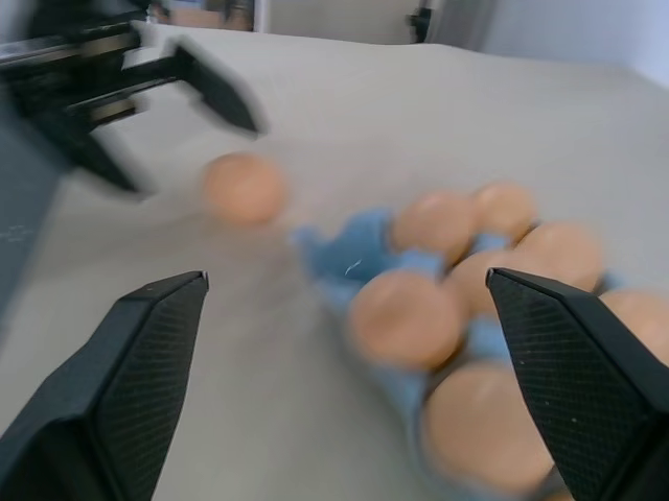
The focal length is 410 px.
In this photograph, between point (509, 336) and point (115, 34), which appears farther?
point (115, 34)

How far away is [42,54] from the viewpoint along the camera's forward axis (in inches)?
7.23

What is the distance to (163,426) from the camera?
0.243 ft

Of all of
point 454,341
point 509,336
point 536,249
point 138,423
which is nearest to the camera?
point 138,423

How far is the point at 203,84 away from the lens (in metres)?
0.240

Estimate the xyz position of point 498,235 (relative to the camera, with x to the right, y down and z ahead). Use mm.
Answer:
(99, -8, 240)

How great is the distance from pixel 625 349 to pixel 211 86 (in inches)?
9.34

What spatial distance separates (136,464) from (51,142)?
0.569 feet

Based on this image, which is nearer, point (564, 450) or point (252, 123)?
point (564, 450)

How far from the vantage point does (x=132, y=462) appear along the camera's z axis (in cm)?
6.3

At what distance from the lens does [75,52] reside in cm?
19.4

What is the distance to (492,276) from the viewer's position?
0.345 feet

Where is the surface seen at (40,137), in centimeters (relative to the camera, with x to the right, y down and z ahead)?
(-12.9, -5.1, 18.4)

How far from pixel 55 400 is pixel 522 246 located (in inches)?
9.24

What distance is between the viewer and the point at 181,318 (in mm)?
85

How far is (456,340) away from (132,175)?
6.51 inches

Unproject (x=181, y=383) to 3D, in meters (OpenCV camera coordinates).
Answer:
(-0.030, 0.028, 0.084)

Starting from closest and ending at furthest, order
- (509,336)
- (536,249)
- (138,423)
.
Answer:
(138,423) < (509,336) < (536,249)

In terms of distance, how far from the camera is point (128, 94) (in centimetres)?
22.8

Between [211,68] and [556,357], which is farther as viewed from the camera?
[211,68]

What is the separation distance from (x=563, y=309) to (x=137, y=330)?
73 millimetres

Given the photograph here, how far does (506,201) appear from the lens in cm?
24.9
